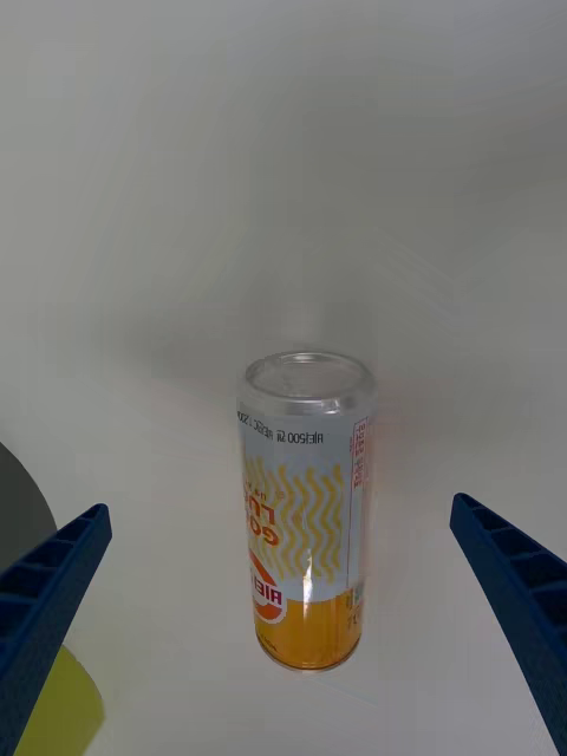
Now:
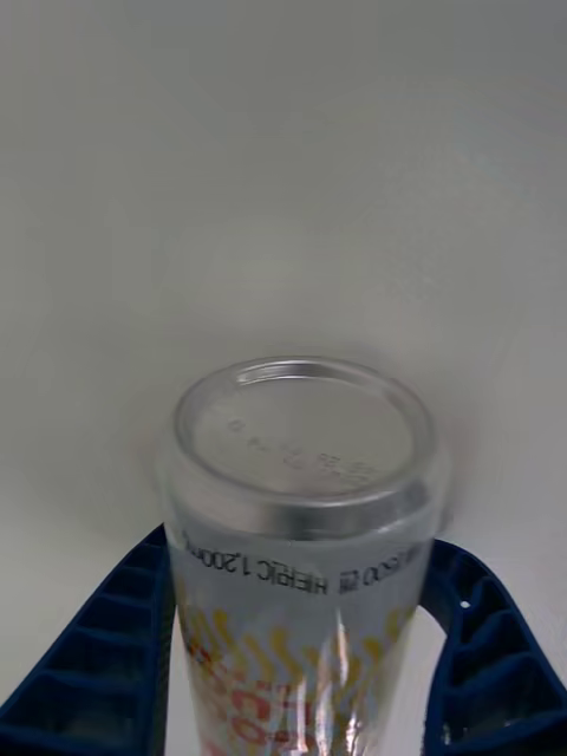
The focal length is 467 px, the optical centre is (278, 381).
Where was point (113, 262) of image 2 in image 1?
[258, 296]
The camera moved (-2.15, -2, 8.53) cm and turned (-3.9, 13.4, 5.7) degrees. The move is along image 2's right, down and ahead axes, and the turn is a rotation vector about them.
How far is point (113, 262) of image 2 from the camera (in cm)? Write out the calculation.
In image 1: (258, 296)
Lens distortion: small
Corrected for the turn = (258, 296) rotated by (3.9, -13.4, -5.7) degrees = (134, 267)
Shift in x = 134 - 113 = 21 px
Pixels from centre = 134 - 278 = -144 px
Depth = (focal length * move right - pixels from centre * move ahead) / shift = (467 * (-2.15) - (-144) * 8.53) / 21 = (-1004.05 - (-1228.32)) / 21 = 224.27 / 21 = 10.7 cm
